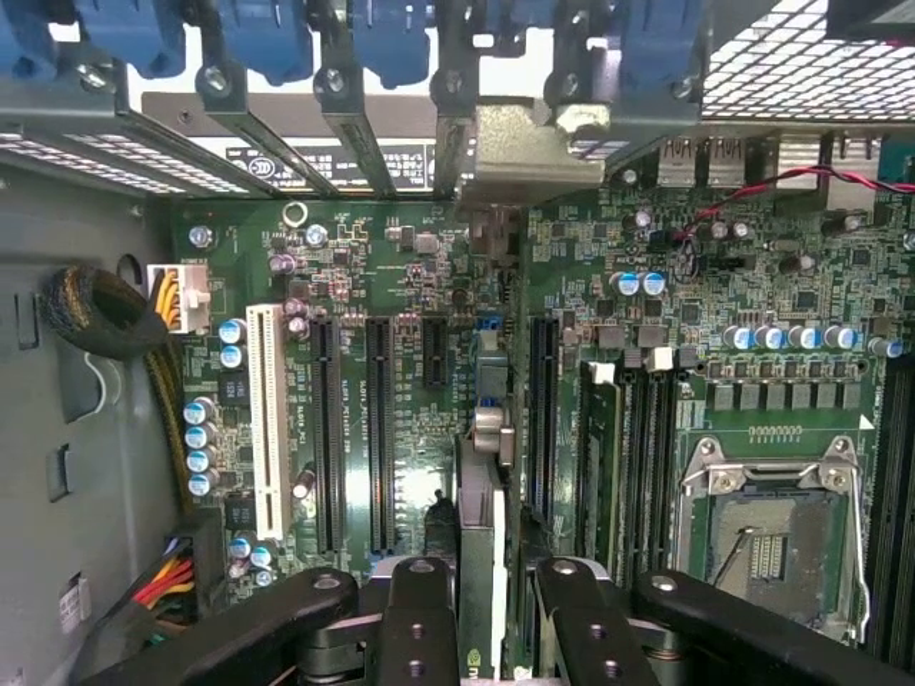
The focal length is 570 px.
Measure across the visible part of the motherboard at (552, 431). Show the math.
Physical size ≈ 27.1 cm
Edge pixels: (188, 444), (879, 420)
Apparent size = √((879 - 188)² + (444 - 420)²) = 691 px
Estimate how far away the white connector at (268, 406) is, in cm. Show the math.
Physical size ≈ 8.6 cm
Edge pixels: (264, 304), (275, 538)
Apparent size = √((275 - 264)² + (538 - 304)²) = 234 px
Depth = focal length × physical size / apparent size = 570 × 8.6 / 234 = 20.9 cm
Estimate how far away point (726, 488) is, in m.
0.22
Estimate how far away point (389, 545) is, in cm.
22.0
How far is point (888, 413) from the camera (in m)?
0.22
